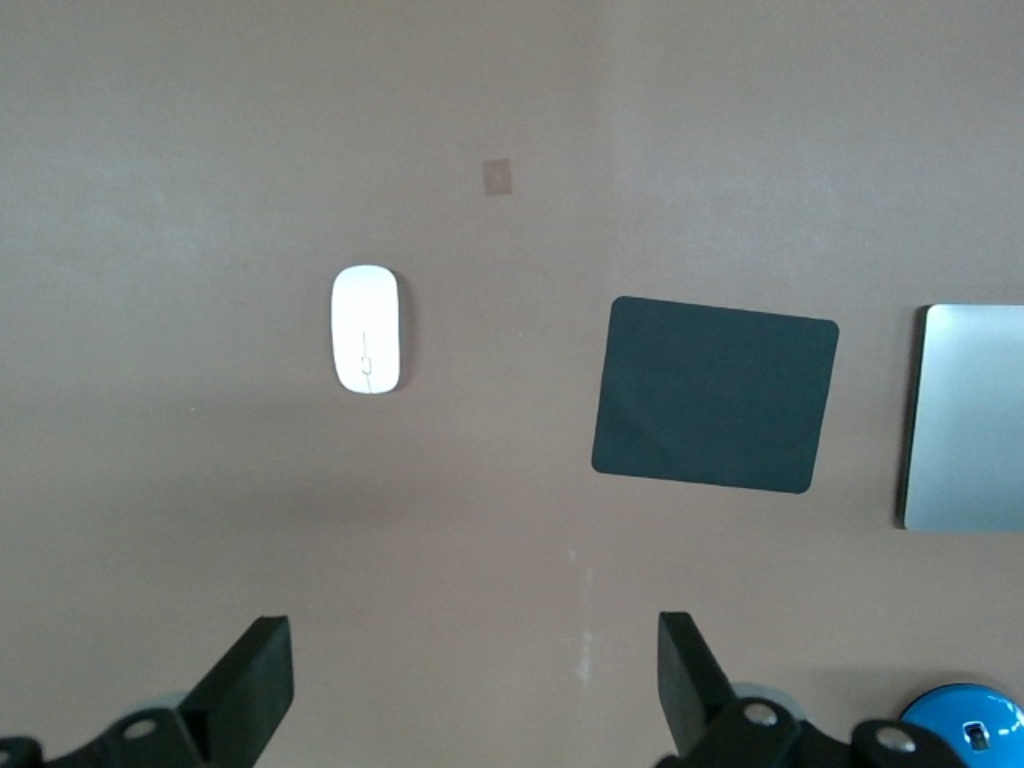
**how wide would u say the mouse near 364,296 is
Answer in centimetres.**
About 5.8cm.

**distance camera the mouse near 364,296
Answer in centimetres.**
About 53.9cm.

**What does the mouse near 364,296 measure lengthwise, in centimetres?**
About 11.2cm.

